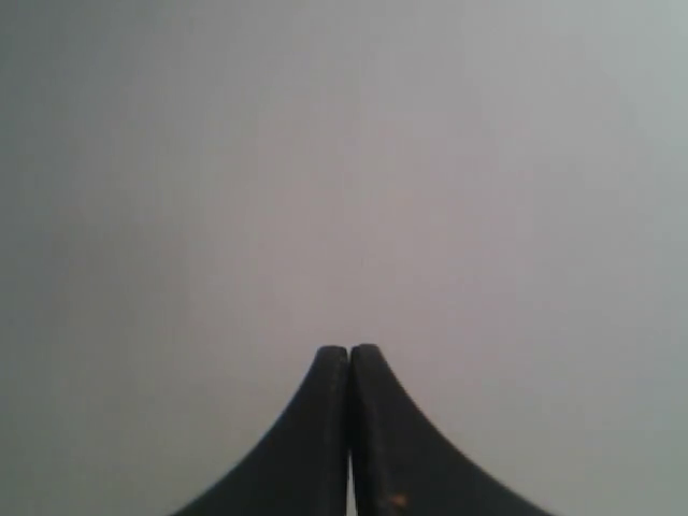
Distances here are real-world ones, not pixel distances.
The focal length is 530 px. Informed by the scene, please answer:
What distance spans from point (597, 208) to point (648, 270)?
5.5cm

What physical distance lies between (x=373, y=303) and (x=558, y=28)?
0.23m

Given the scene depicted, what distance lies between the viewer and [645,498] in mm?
356

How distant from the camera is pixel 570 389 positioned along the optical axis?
0.36 m

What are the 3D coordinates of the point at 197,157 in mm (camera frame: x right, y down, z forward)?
(-98, -54, 360)

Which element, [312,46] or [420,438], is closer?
[420,438]

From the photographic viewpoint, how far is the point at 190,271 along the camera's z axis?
35.5 cm

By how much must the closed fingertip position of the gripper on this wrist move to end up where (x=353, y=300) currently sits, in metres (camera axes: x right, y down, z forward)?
(0.006, 0.009, 0.238)

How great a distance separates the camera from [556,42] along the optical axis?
1.220 ft

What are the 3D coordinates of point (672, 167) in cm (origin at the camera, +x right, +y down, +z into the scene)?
(22.8, -4.9, 37.0)

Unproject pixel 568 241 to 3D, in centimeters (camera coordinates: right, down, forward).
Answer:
(15.5, 0.2, 36.5)

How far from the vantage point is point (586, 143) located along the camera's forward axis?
0.37m

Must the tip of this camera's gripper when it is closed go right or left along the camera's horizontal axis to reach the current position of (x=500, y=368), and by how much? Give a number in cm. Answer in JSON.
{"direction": "right", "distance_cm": 10.5}

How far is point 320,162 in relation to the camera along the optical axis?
0.36 metres

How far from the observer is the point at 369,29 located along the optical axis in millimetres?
368

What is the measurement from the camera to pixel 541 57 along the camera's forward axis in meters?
0.37

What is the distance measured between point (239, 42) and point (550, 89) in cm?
21.7

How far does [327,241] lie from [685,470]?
285mm

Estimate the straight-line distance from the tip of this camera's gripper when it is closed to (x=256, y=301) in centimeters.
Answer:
24.3

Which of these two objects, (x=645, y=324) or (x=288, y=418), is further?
(x=645, y=324)

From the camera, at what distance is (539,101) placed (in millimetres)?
369

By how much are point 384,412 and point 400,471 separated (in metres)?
0.02

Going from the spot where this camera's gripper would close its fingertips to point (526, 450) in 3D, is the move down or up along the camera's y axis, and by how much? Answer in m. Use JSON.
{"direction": "down", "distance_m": 0.109}
